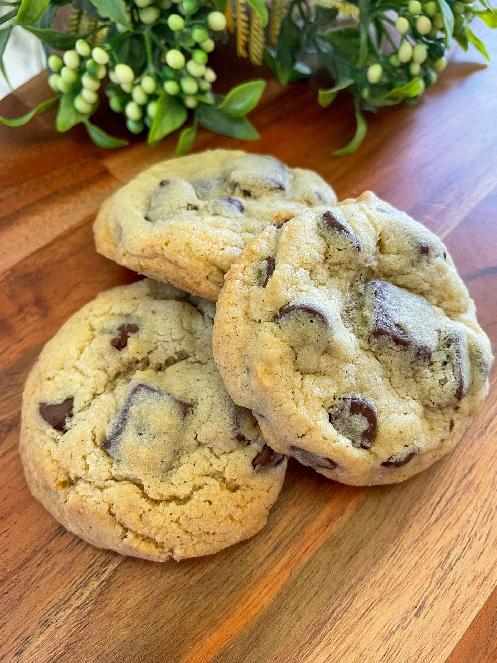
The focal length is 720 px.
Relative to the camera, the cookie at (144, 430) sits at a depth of 207 mm.
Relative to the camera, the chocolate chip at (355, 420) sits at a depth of 199 mm.
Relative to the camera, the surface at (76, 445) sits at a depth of 210 mm.
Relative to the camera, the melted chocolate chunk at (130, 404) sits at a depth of 210 mm.
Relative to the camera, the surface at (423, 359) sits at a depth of 207 mm.
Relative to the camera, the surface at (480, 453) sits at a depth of 237 mm.
